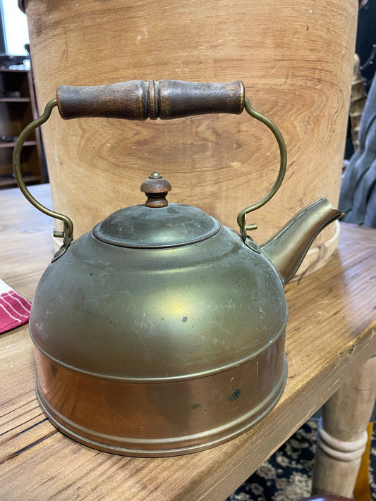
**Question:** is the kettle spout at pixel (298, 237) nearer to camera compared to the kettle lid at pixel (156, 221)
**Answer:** No.

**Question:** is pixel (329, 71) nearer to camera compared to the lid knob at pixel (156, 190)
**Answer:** No.

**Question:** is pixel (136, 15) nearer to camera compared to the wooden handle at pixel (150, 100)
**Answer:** No.

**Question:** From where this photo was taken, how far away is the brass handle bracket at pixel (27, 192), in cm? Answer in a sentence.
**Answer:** From where the picture was taken, the brass handle bracket at pixel (27, 192) is about 47 cm away.

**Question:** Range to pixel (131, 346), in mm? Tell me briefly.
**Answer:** The depth of pixel (131, 346) is 407 mm.

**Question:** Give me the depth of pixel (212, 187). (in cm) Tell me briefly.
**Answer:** The range from the camera to pixel (212, 187) is 63 cm.

